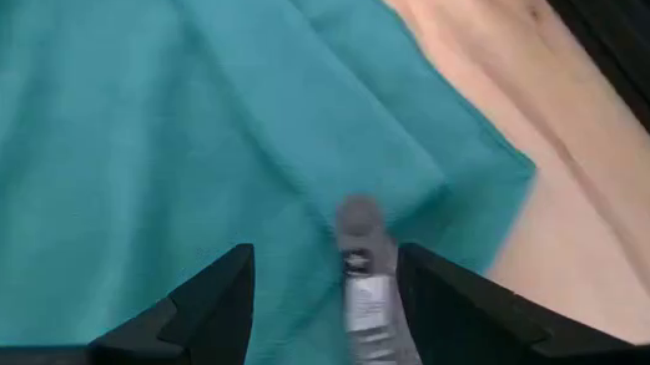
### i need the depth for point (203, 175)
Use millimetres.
Roughly 156mm.

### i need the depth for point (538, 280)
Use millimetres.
Roughly 145mm.

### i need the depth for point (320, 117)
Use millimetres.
Roughly 163mm.

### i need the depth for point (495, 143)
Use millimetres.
Roughly 160mm.

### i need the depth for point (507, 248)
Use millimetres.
Roughly 148mm.

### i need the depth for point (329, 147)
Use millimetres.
Roughly 158mm.

